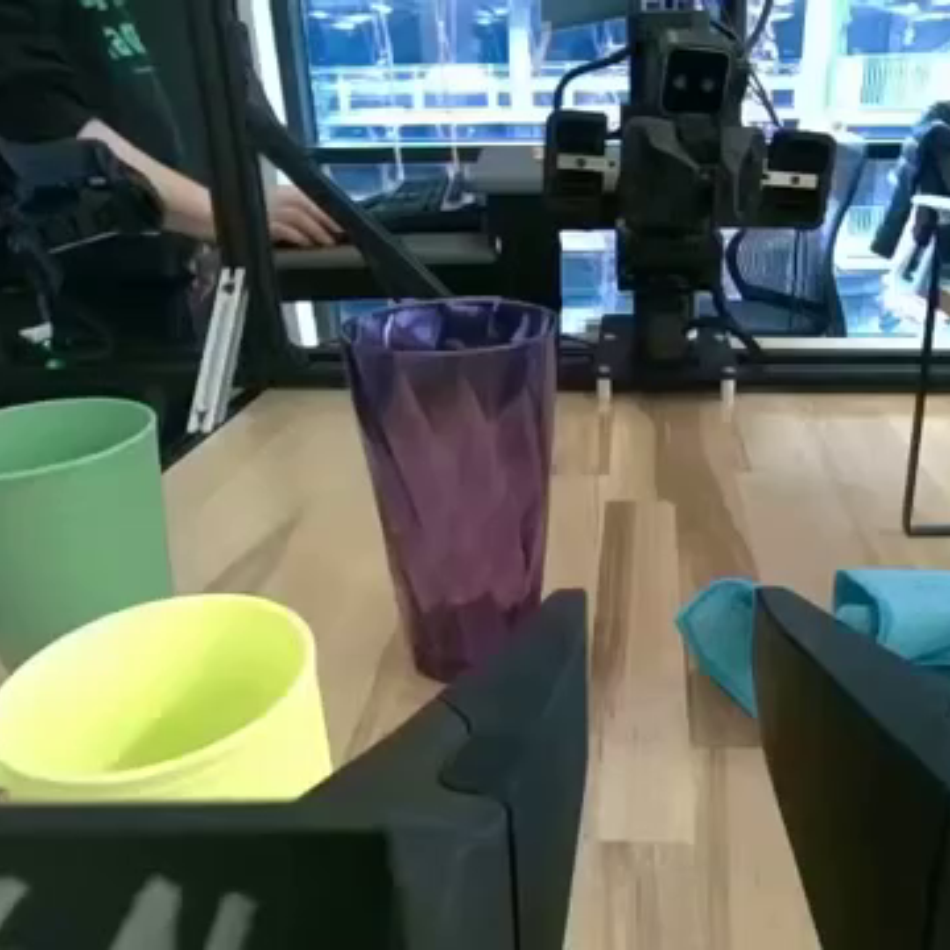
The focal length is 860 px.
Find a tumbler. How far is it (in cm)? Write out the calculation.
Location: (452, 476)
Endpoints: (376, 490), (547, 490)
Span in the image = 547 − 376 = 171 px
Real span ≈ 7.3 cm
Distance = focal length × real span ÷ span in the image = 860 × 7.3 ÷ 171 = 36.7 cm
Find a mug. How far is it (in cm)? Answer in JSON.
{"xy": [172, 700], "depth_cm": 29.4}
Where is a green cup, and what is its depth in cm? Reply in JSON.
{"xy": [40, 515], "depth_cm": 31.4}
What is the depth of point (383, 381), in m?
0.329
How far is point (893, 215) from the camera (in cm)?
361.2
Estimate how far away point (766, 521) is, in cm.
54.9
